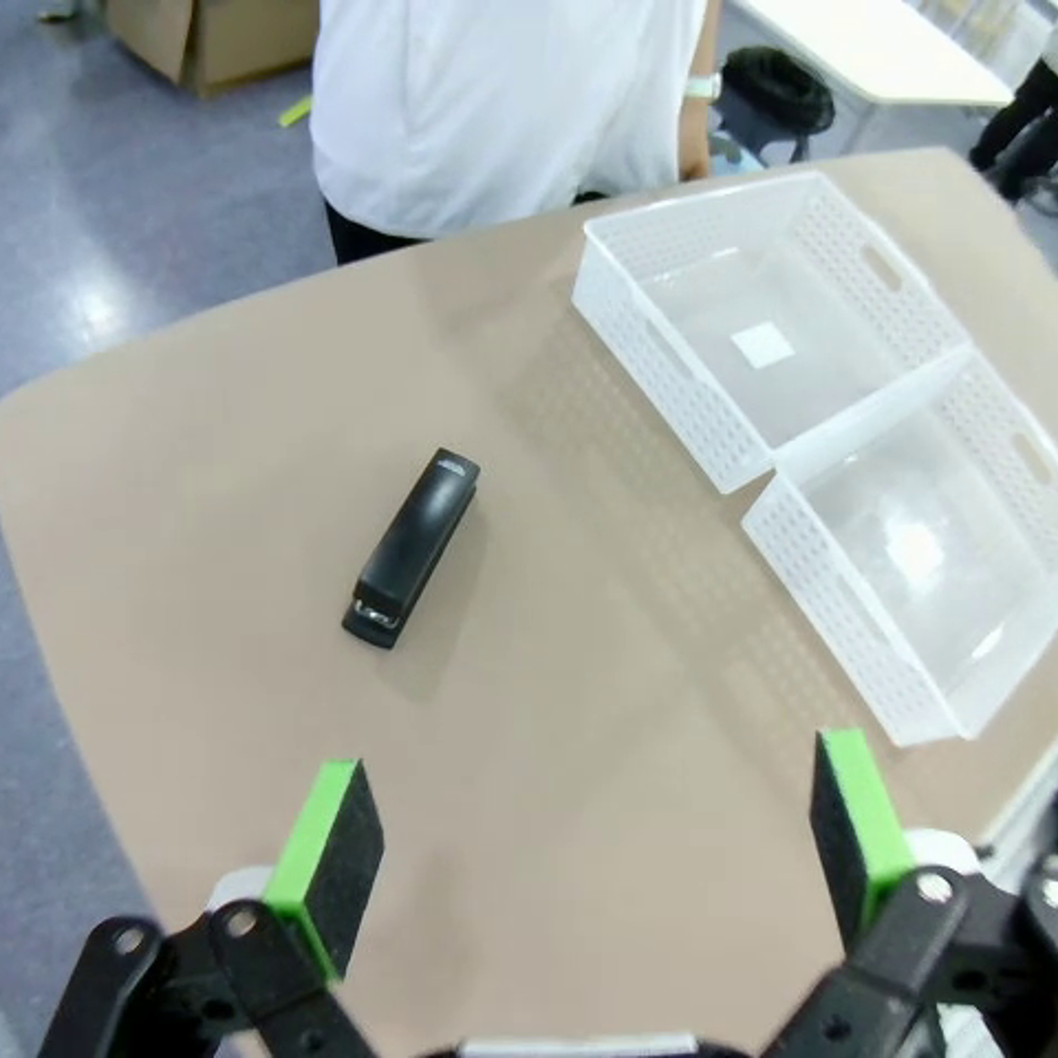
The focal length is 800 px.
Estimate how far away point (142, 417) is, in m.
0.47
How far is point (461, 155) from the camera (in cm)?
65.6
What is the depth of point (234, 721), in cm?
40.7
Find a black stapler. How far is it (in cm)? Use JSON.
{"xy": [389, 589], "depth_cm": 40.3}
